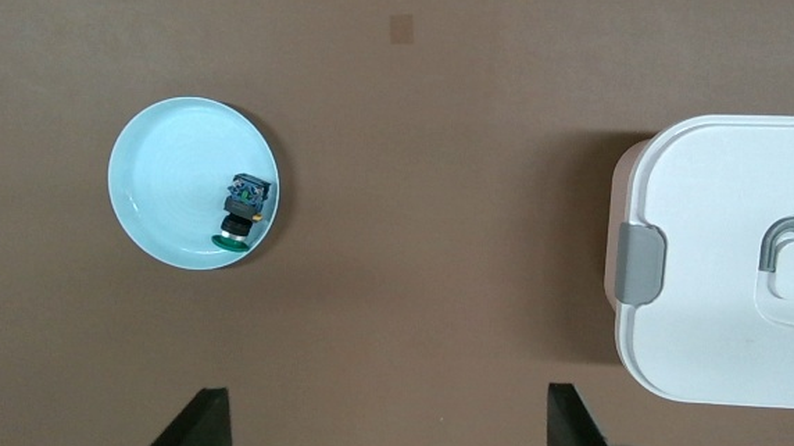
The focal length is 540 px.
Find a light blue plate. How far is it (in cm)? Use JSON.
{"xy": [176, 157], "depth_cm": 58.1}
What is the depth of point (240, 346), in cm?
61.2
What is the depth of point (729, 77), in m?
0.553
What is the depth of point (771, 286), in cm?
42.8
